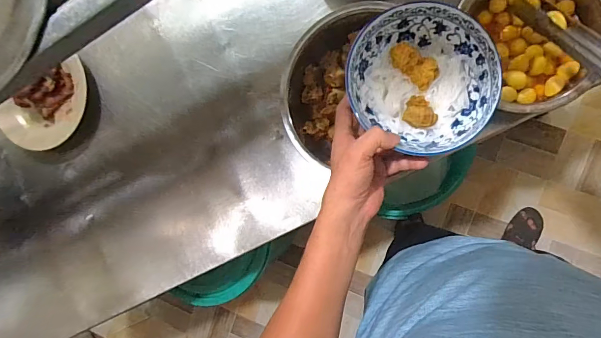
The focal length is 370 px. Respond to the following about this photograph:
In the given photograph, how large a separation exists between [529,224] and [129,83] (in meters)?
1.184

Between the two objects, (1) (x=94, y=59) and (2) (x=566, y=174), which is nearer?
(1) (x=94, y=59)

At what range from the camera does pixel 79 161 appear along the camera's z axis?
80.5cm

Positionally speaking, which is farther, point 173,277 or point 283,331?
point 173,277

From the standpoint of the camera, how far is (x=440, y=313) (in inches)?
11.81

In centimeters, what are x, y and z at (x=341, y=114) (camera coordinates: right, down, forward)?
(5.0, -6.4, 44.7)

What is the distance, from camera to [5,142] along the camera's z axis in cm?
81.6

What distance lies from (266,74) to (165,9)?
21.9cm

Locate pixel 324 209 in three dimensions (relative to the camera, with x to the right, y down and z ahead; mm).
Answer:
(28, 45, 408)

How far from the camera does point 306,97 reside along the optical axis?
609 mm

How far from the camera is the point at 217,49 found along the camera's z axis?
2.316ft

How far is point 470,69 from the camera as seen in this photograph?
0.438 meters

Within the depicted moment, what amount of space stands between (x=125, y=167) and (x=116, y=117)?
101 millimetres

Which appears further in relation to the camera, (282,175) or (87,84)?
(87,84)

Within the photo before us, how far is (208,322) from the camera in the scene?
4.916 ft

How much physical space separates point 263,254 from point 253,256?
2.3 centimetres

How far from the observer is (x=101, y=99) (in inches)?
30.73

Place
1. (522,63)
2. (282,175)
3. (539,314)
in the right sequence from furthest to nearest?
1. (282,175)
2. (522,63)
3. (539,314)

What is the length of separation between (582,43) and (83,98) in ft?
2.657

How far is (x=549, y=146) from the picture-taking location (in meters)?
1.131

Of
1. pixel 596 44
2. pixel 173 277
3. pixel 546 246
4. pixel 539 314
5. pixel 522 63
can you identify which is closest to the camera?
pixel 539 314

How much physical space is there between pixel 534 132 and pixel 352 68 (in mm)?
989

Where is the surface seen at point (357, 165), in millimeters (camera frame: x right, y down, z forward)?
(61, -3, 385)
